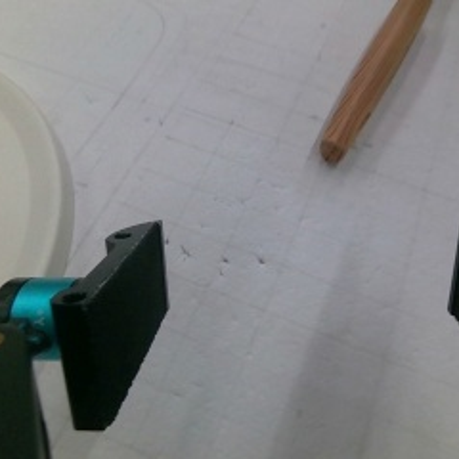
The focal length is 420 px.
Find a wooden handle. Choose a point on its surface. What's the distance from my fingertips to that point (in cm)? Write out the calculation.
Where the fingertips would meet: at (305, 257), depth ≈ 11.4 cm
Wooden handle: at (387, 52), depth ≈ 20.3 cm
Forward = object depth − fingertip depth = 20.3 − 11.4 = 8.9 cm
Right of the fingertips ≈ 4.8 cm
Down from the fingertips ≈ -9.4 cm
Distance = √(forward² + right² + down²) = √(8.9² + 4.8² + (-9.4)²) = 13.8 cm
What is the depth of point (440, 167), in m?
0.198
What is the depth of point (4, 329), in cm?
6.6
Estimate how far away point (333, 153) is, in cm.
18.5
